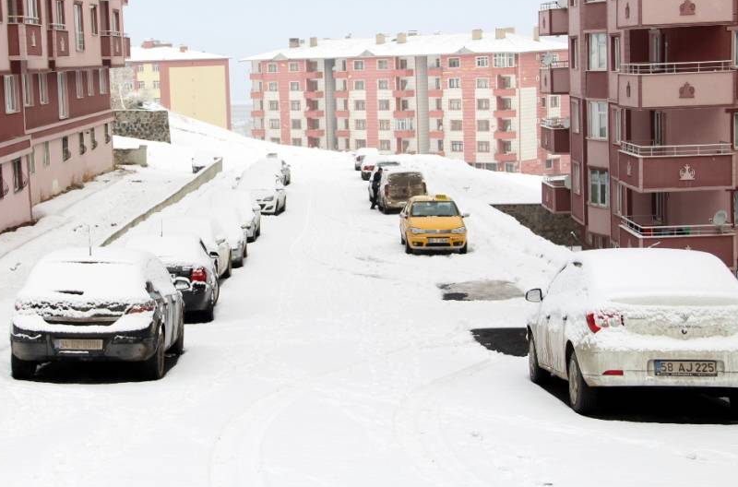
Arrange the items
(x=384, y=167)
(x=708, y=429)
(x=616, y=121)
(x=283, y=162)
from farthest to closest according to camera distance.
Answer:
(x=283, y=162)
(x=384, y=167)
(x=616, y=121)
(x=708, y=429)

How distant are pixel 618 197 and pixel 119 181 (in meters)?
23.5

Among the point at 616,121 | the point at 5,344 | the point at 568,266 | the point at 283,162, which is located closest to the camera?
the point at 568,266

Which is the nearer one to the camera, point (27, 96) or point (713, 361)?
point (713, 361)

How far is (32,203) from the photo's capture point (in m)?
41.8

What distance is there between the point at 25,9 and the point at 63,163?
944cm

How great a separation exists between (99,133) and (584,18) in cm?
2461

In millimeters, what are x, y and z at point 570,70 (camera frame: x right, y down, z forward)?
(6999, -6006, 42935)

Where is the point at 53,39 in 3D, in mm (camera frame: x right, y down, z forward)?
(-11391, -7389, 44723)

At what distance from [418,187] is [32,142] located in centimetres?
1361

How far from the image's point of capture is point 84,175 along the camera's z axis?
2016 inches

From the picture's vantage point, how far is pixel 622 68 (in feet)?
118

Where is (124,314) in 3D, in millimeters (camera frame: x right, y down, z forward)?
(-2534, 733, 12857)

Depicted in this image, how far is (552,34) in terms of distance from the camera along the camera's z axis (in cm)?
4477

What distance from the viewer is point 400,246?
107ft

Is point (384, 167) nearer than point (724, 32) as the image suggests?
No

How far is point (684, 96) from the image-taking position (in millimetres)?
32944

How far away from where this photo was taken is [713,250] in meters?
32.2

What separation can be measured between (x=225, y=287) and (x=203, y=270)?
4948 mm

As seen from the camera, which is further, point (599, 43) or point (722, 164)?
point (599, 43)

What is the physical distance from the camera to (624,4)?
34.1 metres

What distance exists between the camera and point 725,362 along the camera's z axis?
10.2 metres

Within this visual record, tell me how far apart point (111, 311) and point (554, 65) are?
35855 mm
